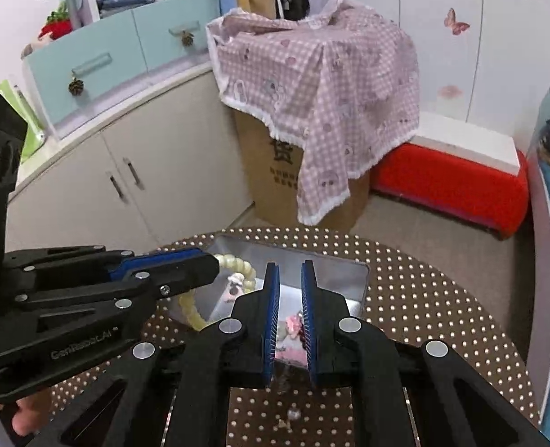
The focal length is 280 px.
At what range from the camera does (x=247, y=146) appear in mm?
1102

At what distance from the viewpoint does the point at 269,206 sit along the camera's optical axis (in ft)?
4.19

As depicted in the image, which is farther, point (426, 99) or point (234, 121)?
point (426, 99)

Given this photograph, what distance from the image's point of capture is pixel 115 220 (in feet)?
2.58

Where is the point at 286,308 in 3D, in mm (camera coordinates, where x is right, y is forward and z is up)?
(11, 260, -82)

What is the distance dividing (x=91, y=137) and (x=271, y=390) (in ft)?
2.53

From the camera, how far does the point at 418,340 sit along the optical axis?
217mm

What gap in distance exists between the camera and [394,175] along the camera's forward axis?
119.0 cm

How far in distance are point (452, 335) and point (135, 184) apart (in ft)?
2.91

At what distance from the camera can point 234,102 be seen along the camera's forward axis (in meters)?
0.89

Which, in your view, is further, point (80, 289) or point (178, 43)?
point (178, 43)

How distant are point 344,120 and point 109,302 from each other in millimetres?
792

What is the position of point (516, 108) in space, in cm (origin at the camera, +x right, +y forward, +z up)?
(114.7, 85.9, 53.0)

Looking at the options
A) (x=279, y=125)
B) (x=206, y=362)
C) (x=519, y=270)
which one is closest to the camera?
(x=206, y=362)

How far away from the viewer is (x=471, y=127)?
1.05 m

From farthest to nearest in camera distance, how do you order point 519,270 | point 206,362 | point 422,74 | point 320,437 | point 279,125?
point 422,74
point 519,270
point 279,125
point 320,437
point 206,362

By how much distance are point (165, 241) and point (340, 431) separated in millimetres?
947

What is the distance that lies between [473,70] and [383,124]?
1.938 feet

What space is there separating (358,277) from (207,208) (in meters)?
0.99

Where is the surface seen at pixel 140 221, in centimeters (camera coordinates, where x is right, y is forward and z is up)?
(-45.8, 86.7, 0.0)

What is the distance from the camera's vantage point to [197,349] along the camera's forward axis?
71 mm

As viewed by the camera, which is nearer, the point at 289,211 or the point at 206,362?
the point at 206,362

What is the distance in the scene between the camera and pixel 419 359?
2.51 inches
